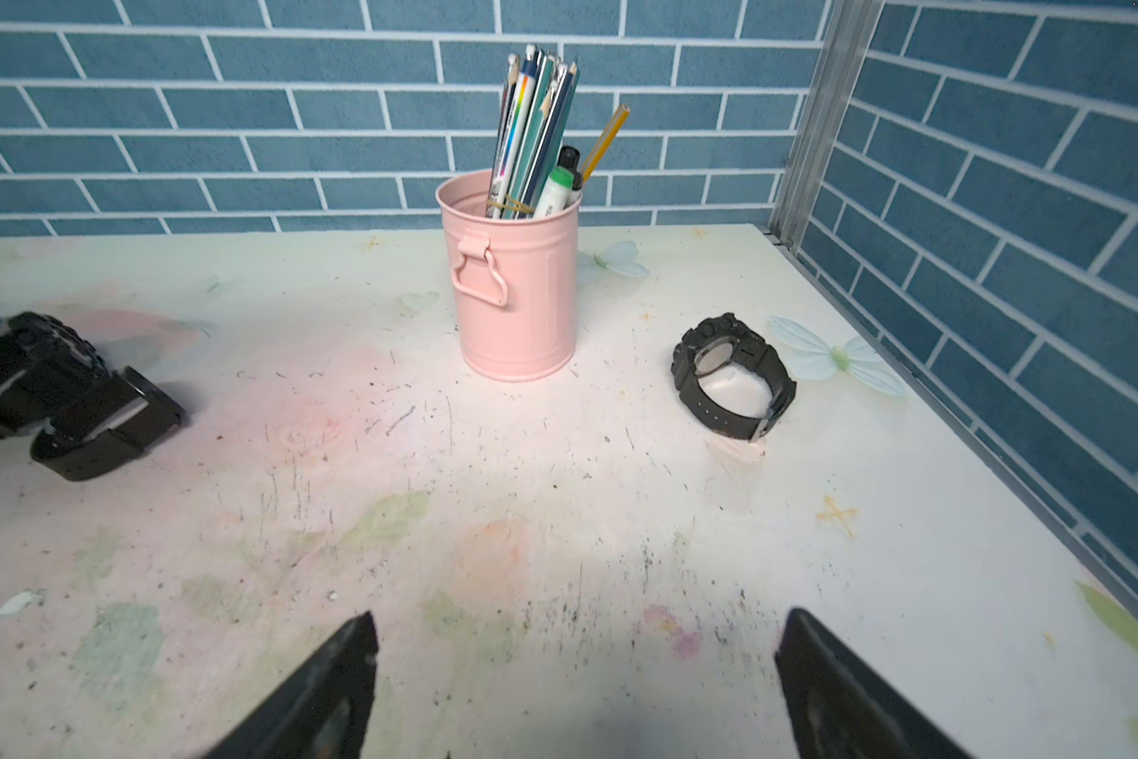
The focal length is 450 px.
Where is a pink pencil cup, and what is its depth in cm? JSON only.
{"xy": [513, 258], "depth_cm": 28.0}
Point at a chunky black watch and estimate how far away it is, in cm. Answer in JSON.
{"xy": [720, 344], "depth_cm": 32.1}
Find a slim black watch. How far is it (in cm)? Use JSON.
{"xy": [80, 446], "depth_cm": 25.2}
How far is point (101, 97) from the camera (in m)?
0.451
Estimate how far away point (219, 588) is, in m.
0.219
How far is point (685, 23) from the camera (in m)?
0.471
